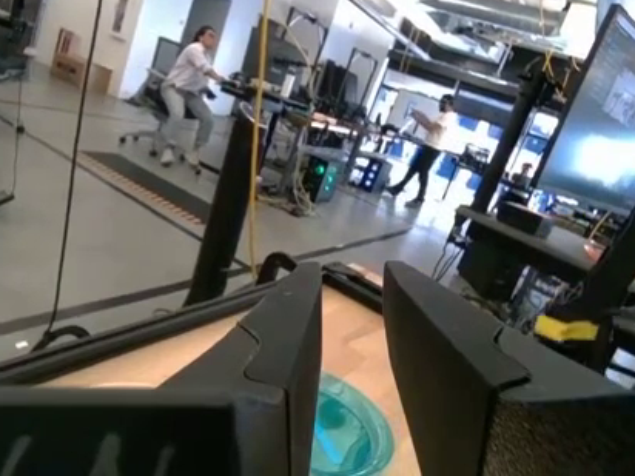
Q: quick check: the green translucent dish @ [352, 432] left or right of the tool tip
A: right
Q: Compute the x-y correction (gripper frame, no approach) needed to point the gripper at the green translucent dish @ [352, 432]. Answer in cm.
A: 3.7 to the right, 32.5 down
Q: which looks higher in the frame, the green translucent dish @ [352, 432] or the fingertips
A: the fingertips
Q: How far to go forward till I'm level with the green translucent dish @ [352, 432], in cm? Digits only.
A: 29.0
